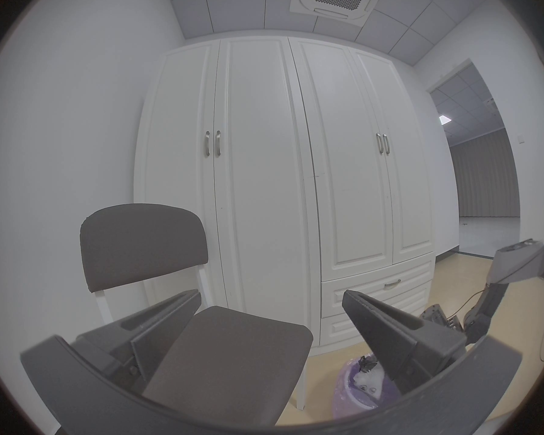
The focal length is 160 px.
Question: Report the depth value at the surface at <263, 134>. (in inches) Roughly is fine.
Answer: 23 inches

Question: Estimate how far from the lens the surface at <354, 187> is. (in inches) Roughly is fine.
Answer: 25 inches

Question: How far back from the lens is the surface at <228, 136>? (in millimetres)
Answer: 586 millimetres

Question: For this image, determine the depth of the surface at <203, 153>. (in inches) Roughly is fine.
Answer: 23 inches

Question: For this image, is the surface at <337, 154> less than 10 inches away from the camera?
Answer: no

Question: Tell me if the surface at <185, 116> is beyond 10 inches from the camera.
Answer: yes

